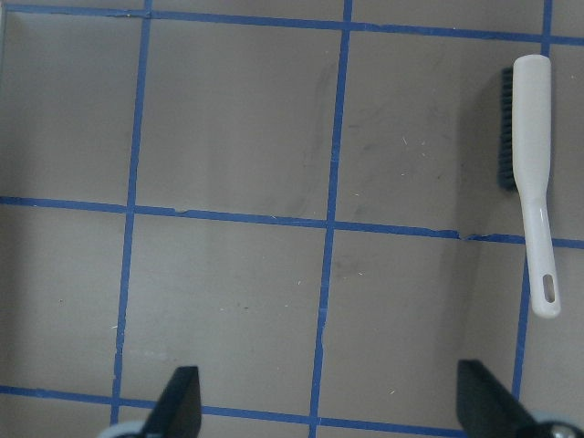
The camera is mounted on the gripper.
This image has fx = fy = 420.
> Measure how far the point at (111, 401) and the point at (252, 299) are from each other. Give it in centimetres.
22 centimetres
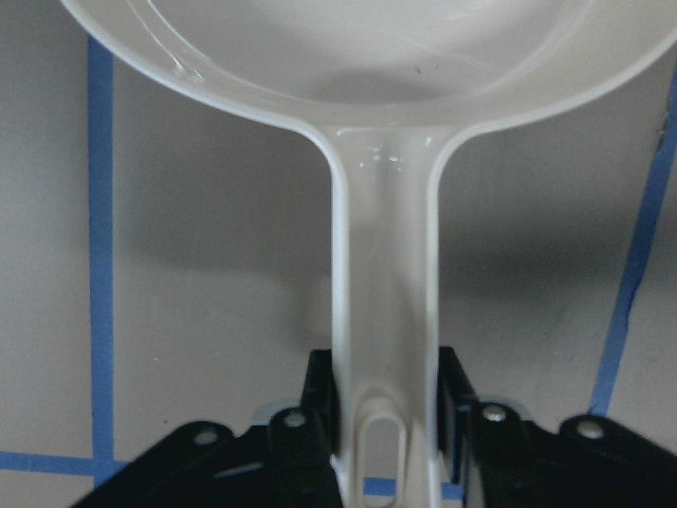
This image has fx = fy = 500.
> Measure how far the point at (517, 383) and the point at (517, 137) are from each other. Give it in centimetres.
12 centimetres
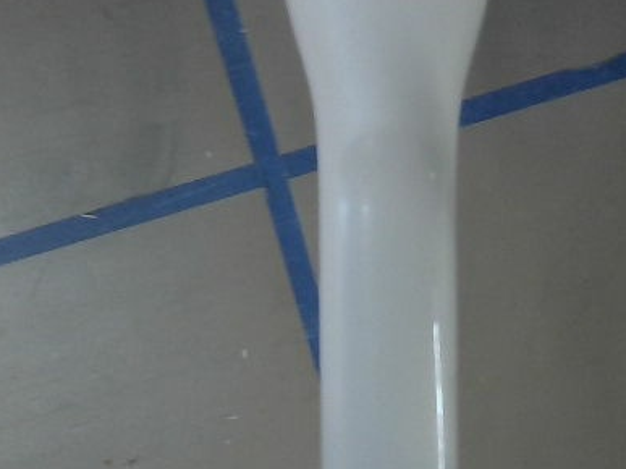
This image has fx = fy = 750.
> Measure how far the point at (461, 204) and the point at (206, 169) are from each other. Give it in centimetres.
10 centimetres
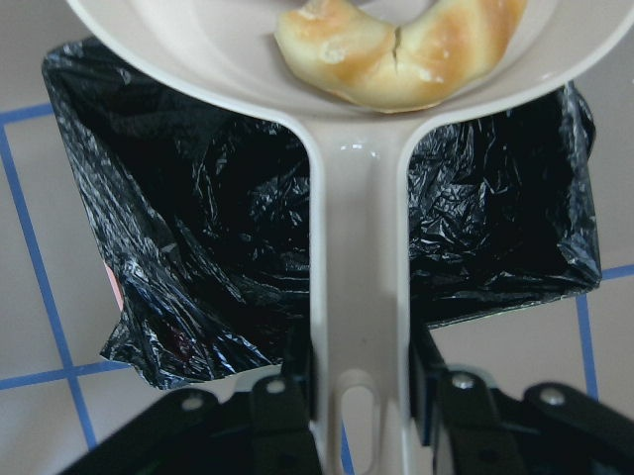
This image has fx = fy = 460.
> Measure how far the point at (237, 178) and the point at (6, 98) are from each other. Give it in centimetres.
23 centimetres
